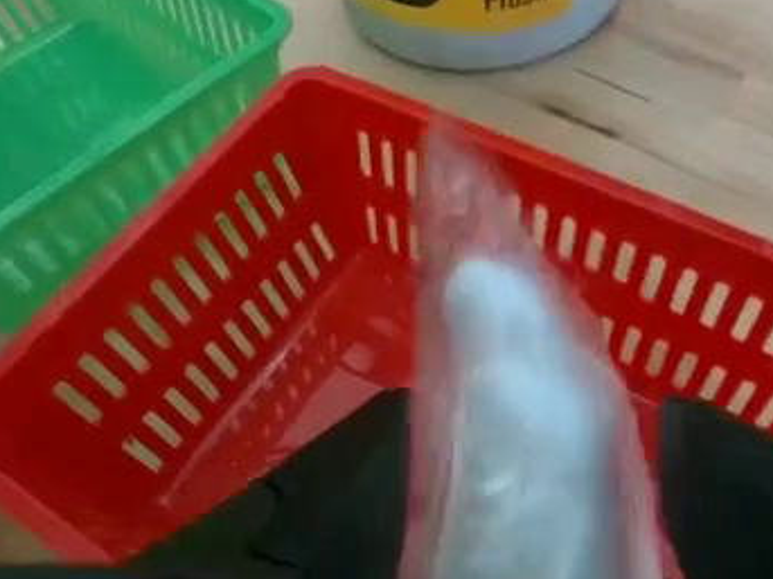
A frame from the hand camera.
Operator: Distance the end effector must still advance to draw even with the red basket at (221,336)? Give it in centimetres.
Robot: Approximately 7.1 cm
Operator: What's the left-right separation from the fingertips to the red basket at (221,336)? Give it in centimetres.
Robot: Left: 7.1 cm
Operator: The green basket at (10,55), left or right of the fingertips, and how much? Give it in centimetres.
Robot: Left: 18.0 cm
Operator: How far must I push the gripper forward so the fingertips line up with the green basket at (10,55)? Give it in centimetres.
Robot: Approximately 18.7 cm
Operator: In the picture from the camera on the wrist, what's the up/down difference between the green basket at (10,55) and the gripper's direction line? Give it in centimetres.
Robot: Up: 4.3 cm
